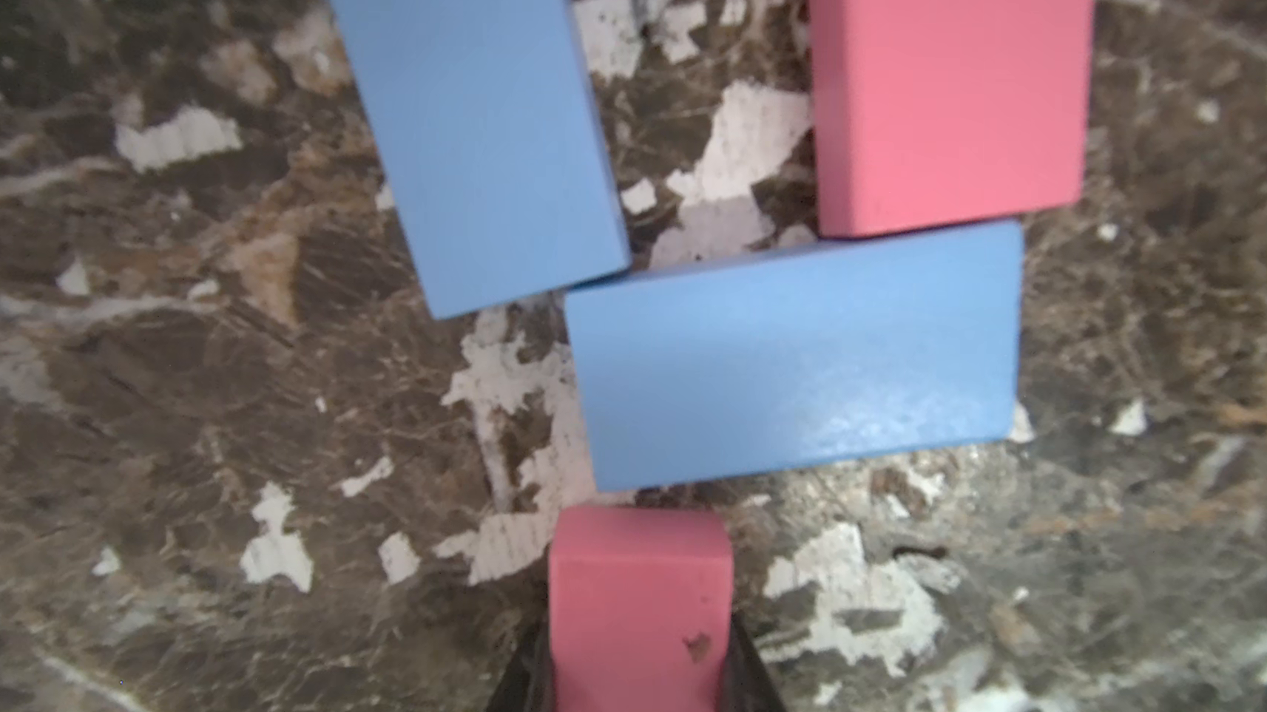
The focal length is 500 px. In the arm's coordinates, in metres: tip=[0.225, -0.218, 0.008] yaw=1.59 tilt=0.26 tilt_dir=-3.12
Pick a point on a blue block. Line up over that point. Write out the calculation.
Blue block: pixel (453, 4)
Spot straight below the gripper: (637, 651)
Offset right in the picture ≈ -0.021 m
Offset up in the picture ≈ 0.097 m
Picture right, in the arm's axes = (cos(yaw), sin(yaw)) = (cos(1.59), sin(1.59)) = (-0.019, 1.000)
Picture up, in the arm's axes = (-sin(yaw), cos(yaw)) = (-1.000, -0.019)
Move = offset right · picture right + offset up · picture up = -0.021 · (-0.019, 1.000) + 0.097 · (-1.000, -0.019) = (-0.097, -0.023) m
Target = tip + move = (0.225, -0.218) + (-0.097, -0.023) = (0.128, -0.241) m
Length of the move = √((-0.097)² + (-0.023)²) = 0.100 m
Lined up to begin with (within 0.02 m)? 0.100 ≥ 0.02, so no
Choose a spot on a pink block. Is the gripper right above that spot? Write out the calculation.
Pink block: pixel (640, 567)
Spot straight below the gripper: (637, 651)
Offset right in the picture ≈ 0.000 m
Offset up in the picture ≈ 0.025 m
Picture right, in the arm's axes = (cos(yaw), sin(yaw)) = (cos(1.59), sin(1.59)) = (-0.019, 1.000)
Picture up, in the arm's axes = (-sin(yaw), cos(yaw)) = (-1.000, -0.019)
Move = offset right · picture right + offset up · picture up = 0.000 · (-0.019, 1.000) + 0.025 · (-1.000, -0.019) = (-0.025, 0.000) m
Target = tip + move = (0.225, -0.218) + (-0.025, 0.000) = (0.200, -0.218) m
Length of the move = √((-0.025)² + 0.000²) = 0.025 m
Lined up (within 0.02 m)? 0.025 ≥ 0.02, so no
